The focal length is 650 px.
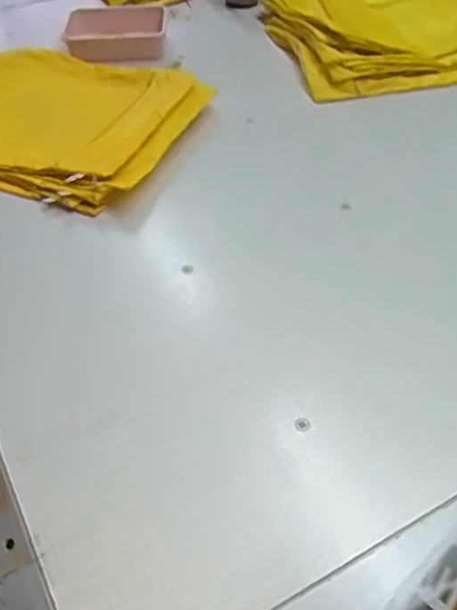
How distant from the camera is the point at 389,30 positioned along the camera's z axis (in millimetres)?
1075

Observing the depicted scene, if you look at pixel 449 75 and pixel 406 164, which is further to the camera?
pixel 449 75

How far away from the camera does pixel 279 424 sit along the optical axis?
0.60m

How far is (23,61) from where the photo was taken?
1032mm

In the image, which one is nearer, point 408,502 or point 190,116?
point 408,502

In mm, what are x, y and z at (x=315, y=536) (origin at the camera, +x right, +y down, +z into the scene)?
(71, 187, 522)

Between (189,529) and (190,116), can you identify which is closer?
(189,529)

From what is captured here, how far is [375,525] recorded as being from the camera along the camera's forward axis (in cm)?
52.4

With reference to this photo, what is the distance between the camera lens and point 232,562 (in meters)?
0.51

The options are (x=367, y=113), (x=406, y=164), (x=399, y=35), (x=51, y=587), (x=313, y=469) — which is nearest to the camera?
(x=51, y=587)

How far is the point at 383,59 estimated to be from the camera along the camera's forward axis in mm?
1026

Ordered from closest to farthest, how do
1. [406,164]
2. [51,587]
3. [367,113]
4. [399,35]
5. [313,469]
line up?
[51,587]
[313,469]
[406,164]
[367,113]
[399,35]

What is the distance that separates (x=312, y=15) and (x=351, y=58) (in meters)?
0.14

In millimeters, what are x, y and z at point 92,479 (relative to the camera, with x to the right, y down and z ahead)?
(-119, 153, 573)

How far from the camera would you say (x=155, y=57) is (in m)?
1.12

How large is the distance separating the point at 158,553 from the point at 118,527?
0.136 ft

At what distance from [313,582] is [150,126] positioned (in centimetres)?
63.3

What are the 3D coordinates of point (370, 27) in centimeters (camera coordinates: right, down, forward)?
(23.8, -46.2, 107.5)

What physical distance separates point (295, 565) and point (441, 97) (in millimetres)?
769

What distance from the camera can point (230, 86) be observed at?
0.98 metres

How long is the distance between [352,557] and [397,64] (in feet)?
2.62

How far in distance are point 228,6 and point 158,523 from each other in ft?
3.41

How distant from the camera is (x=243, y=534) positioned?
0.53 metres
